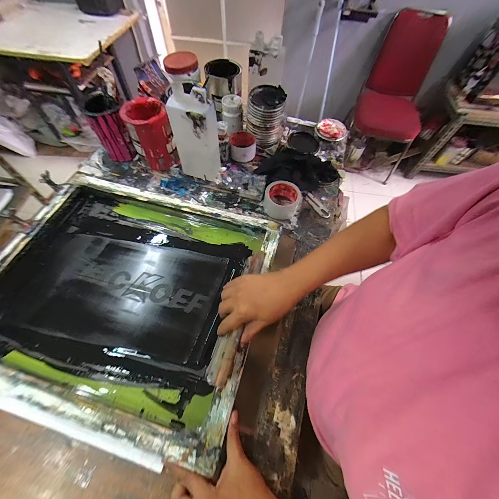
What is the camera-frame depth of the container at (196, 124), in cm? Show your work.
Opposite edges: (180, 80), (198, 178)
Real size parallel to the image plane ≈ 24.8 cm
Apparent size = sqrt((198 - 180)^2 + (178 - 80)^2) = 100 px
Focal length ≈ 230 px
Depth = focal length * real size / apparent size = 230 * 24.8 / 100 = 57.0 cm
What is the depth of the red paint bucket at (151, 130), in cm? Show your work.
Opposite edges: (135, 98), (169, 169)
Real size parallel to the image plane ≈ 21.2 cm
Apparent size = sqrt((169 - 135)^2 + (169 - 98)^2) = 79 px
Depth = focal length * real size / apparent size = 230 * 21.2 / 79 = 61.7 cm
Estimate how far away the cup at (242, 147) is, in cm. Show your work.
Opposite edges: (242, 130), (242, 163)
Real size parallel to the image plane ≈ 9.8 cm
Apparent size = 163 - 130 = 33 px
Depth = focal length * real size / apparent size = 230 * 9.8 / 33 = 68.3 cm
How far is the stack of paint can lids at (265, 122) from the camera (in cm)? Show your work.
Opposite edges: (269, 84), (259, 151)
Real size parallel to the image plane ≈ 20.2 cm
Apparent size = sqrt((269 - 259)^2 + (151 - 84)^2) = 68 px
Depth = focal length * real size / apparent size = 230 * 20.2 / 68 = 68.3 cm
